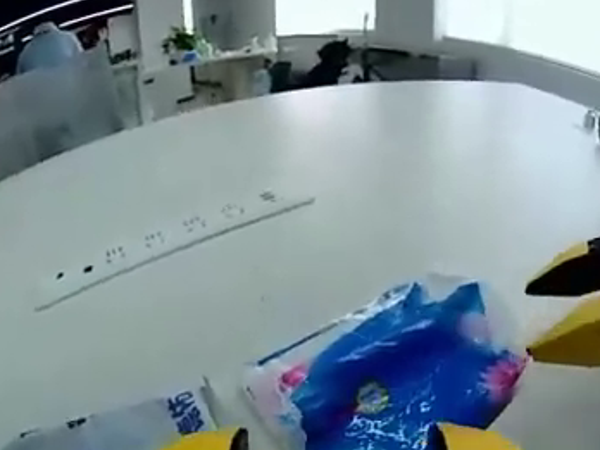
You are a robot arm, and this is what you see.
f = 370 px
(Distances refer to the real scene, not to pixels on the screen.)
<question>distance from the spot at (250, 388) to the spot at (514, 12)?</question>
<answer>About 2519 mm.</answer>
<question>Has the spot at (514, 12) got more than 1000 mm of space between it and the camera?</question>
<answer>Yes.</answer>
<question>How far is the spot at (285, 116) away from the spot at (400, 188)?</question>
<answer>About 382 mm.</answer>
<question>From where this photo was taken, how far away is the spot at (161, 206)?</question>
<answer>About 400 mm.</answer>
